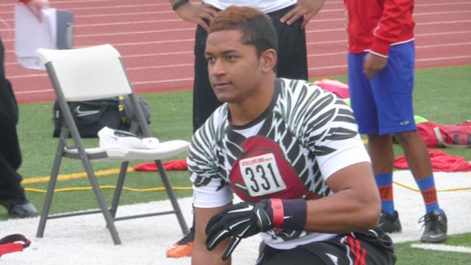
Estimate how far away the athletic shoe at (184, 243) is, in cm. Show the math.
Edges: (166, 256), (194, 231)
Real size parallel to the image plane ≈ 19.7 cm
Apparent size = √((194 - 166)² + (256 - 231)²) = 38 px
Focal length ≈ 2110 px
Depth = focal length × real size / apparent size = 2110 × 19.7 / 38 = 1093.9 cm
